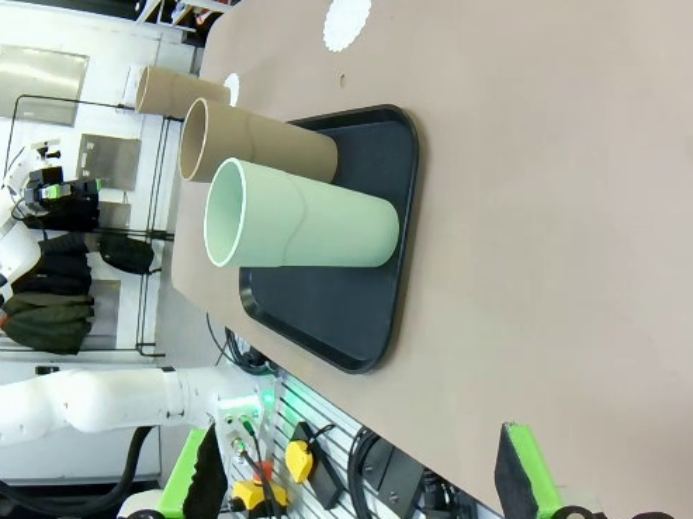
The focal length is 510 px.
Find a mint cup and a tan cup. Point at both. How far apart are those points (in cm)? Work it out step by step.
Mint cup: at (270, 217), depth ≈ 37.7 cm
Tan cup: at (218, 131), depth ≈ 45.9 cm
Gap in the image plane ≈ 11.7 cm
Depth gap = 45.9 − 37.7 = 8.2 cm
Straight-line distance = √(gap in the image plane² + depth gap²) = √(11.7² + 8.2²) = 14.3 cm
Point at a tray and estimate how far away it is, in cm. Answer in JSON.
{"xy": [333, 311], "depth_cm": 54.8}
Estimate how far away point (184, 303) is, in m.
3.87
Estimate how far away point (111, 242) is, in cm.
372.5
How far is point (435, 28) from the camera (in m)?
0.43
